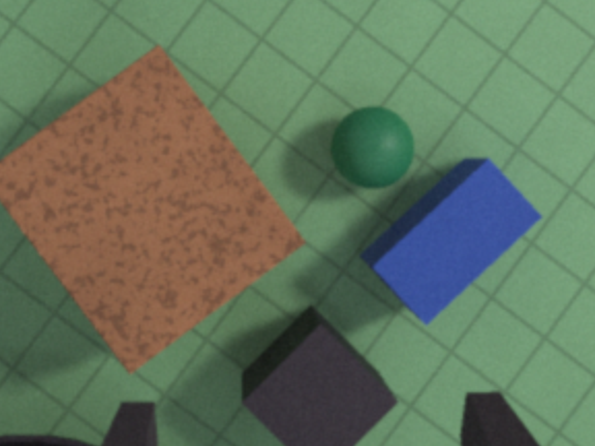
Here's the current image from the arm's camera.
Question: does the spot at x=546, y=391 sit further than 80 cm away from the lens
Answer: Nope.

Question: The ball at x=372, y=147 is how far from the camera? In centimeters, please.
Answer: The ball at x=372, y=147 sits about 36.9 cm away.

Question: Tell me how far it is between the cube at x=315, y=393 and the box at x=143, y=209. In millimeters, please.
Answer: Close to 113 mm.

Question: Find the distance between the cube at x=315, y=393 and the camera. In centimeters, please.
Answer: 36.6 cm or so.

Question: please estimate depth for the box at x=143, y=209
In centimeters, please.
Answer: Around 33.2 cm.

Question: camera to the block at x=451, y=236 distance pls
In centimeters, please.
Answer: Approximately 37.3 cm.

